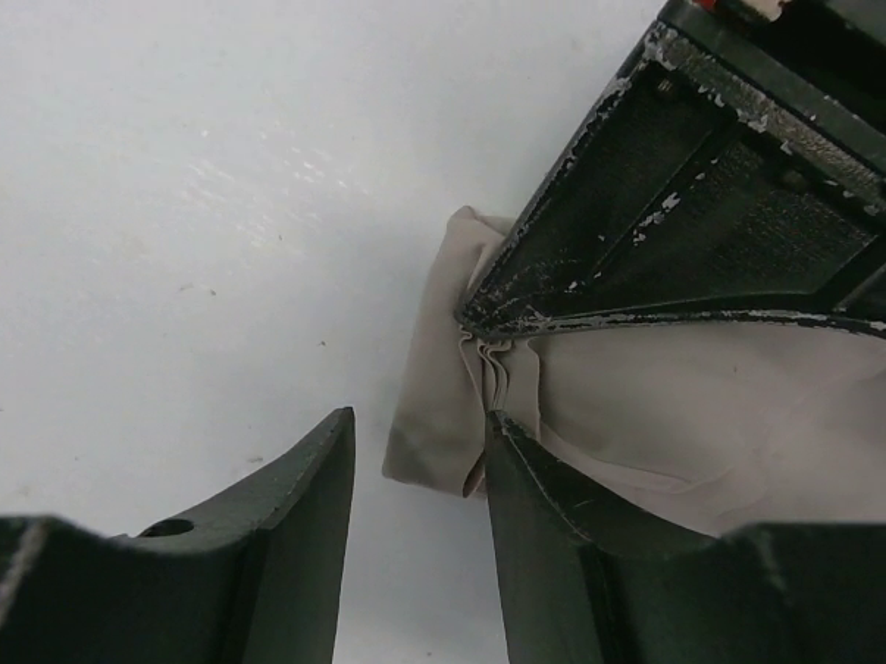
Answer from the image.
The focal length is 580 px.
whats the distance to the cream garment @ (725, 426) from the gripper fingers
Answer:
90 millimetres
